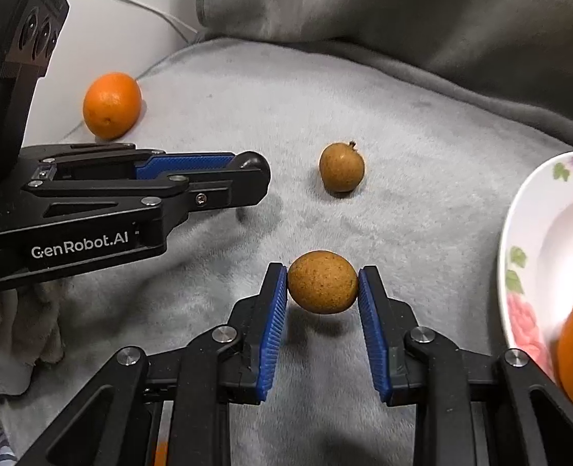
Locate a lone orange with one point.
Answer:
(112, 105)

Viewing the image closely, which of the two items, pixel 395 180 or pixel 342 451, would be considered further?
pixel 395 180

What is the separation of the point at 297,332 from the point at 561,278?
0.14 metres

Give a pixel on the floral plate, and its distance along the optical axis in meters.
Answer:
[530, 198], 0.121 meters

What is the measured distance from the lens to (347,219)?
17.1cm

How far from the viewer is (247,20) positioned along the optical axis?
0.32 metres

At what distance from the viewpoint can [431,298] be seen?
0.446 ft

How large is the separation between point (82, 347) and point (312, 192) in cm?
17.1

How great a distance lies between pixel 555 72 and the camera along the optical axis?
143 mm

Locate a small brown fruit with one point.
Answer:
(323, 289)

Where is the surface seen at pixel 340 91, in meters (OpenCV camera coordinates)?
(0.043, -0.115, 0.240)

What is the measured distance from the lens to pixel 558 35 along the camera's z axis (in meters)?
0.12

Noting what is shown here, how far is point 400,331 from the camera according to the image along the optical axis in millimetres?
83

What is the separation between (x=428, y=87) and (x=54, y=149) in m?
0.28

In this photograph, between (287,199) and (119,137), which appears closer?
(287,199)

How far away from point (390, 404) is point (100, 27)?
43.6 cm

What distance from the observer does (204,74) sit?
0.31 meters

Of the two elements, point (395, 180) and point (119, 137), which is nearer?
point (395, 180)

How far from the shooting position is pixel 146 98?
1.013 ft

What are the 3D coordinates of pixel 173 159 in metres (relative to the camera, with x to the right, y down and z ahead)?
(-0.060, -0.037, 0.156)
